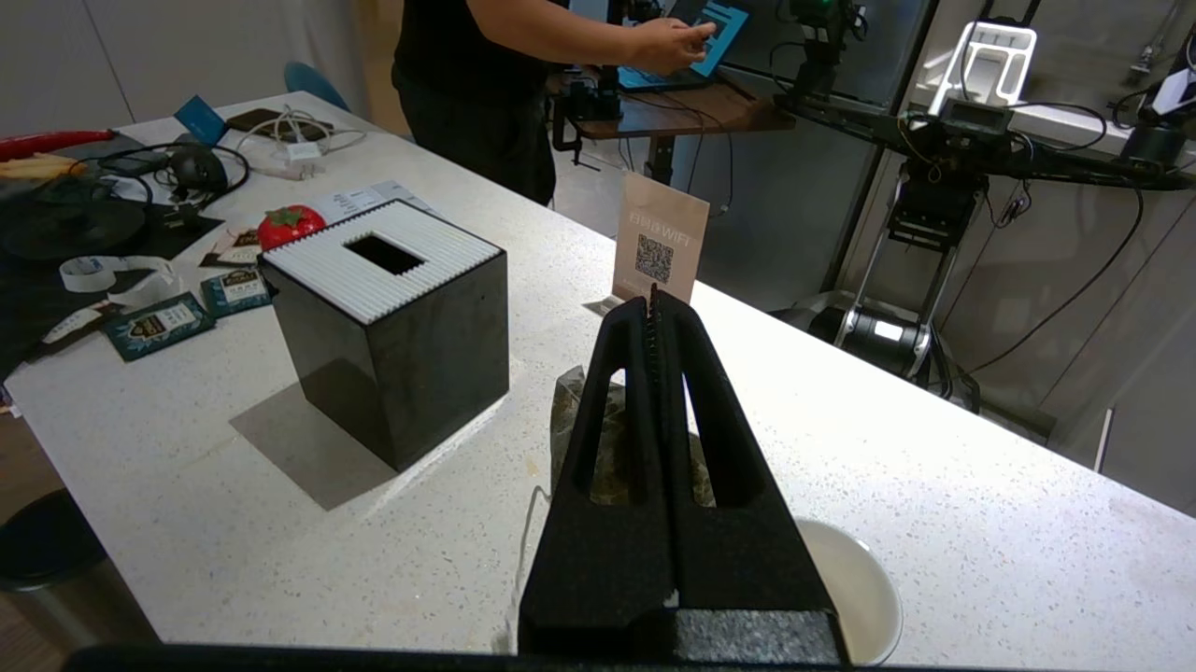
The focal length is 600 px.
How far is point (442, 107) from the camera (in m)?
1.08
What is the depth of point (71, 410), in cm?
53.5
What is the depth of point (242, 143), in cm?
99.5
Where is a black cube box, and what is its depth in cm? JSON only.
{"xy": [388, 283], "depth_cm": 44.1}
